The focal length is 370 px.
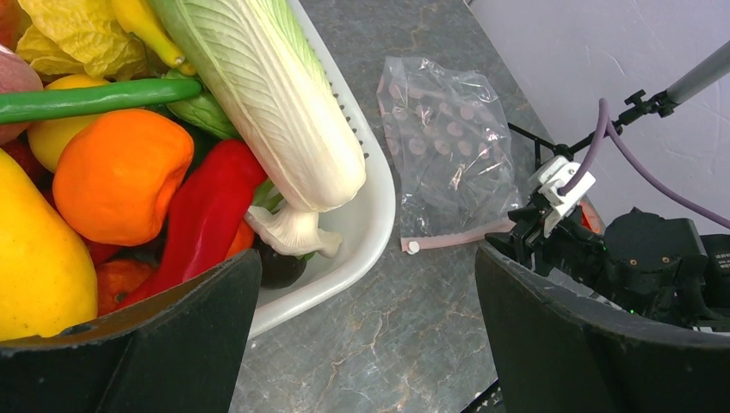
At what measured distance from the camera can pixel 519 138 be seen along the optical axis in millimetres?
730

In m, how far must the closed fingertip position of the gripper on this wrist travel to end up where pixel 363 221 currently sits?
0.14

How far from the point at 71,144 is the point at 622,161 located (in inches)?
34.10

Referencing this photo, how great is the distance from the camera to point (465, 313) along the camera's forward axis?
18.58 inches

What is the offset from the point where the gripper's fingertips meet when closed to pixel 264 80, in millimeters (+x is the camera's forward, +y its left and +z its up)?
(73, 62, 95)

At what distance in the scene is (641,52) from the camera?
0.69 meters

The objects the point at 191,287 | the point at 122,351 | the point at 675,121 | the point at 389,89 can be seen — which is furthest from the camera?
the point at 675,121

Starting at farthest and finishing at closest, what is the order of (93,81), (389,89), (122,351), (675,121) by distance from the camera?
(675,121), (389,89), (93,81), (122,351)

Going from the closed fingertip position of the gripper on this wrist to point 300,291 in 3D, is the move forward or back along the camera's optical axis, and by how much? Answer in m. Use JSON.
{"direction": "forward", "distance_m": 0.082}

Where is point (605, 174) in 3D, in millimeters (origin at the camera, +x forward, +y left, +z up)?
(771, -491, 70)

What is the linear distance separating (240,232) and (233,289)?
165 millimetres

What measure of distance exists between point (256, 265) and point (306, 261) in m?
0.19

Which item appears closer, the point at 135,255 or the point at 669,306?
the point at 135,255

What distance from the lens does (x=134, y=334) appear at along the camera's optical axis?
0.229 ft

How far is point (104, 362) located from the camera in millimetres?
62

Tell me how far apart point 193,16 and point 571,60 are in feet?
2.62

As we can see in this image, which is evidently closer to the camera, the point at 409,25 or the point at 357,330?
the point at 357,330

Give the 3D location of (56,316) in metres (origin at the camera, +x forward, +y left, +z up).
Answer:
(0.188, 0.161, -0.056)

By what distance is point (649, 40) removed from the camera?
0.68 m

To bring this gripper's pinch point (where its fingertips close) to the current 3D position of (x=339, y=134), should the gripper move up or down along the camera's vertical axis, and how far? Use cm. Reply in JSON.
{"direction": "up", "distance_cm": 6.7}

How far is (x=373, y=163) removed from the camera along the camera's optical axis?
0.30 meters

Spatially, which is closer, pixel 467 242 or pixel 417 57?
pixel 467 242

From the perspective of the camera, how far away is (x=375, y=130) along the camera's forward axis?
53.2 cm

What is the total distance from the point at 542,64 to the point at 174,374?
36.54 inches

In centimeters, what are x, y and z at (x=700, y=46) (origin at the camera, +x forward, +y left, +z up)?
(62.7, -56.1, 27.4)

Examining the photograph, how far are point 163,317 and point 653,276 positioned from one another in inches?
14.17

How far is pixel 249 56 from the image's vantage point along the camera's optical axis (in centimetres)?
21.8
